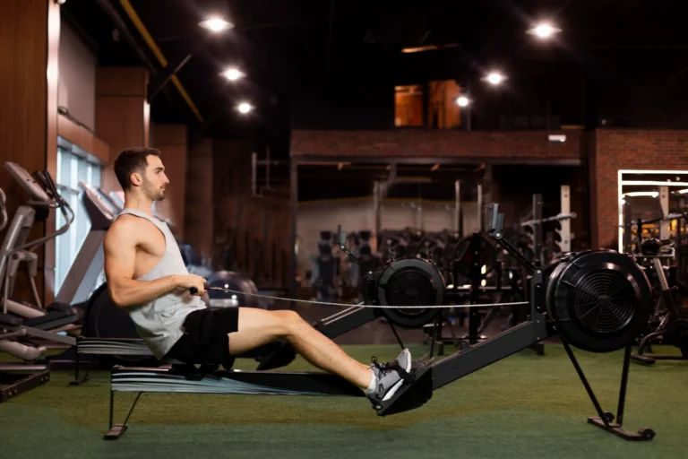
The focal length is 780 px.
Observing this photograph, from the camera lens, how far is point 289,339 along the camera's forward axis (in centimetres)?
321

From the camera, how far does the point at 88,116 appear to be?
11352mm

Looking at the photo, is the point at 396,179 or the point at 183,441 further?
the point at 396,179

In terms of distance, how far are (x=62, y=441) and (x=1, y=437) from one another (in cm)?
31

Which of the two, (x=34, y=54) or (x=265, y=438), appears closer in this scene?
(x=265, y=438)

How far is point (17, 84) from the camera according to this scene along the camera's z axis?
23.9 feet

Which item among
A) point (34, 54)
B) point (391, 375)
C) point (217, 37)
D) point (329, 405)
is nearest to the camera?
point (391, 375)

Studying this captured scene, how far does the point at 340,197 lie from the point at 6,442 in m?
12.2

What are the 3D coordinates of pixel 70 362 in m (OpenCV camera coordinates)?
(-1.97, 0.96, 5.59)

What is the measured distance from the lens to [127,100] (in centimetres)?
1188

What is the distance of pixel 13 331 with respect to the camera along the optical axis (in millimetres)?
5418

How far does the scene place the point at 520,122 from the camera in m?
13.6

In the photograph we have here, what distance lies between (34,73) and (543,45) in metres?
7.09

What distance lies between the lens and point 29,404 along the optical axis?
4250 mm

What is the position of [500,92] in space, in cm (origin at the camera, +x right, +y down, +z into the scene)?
(275, -240, 1366)

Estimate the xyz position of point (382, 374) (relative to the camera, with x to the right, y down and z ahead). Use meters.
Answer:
(0.16, 0.60, 3.23)

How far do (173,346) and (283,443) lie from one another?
63 cm

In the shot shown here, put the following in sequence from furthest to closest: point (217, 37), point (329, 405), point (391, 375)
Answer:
1. point (217, 37)
2. point (329, 405)
3. point (391, 375)

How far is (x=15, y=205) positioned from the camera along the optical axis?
23.4ft

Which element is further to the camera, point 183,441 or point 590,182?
point 590,182

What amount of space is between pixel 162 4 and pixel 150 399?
630cm

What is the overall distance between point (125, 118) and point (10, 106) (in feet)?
15.0

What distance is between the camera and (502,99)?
44.8 feet
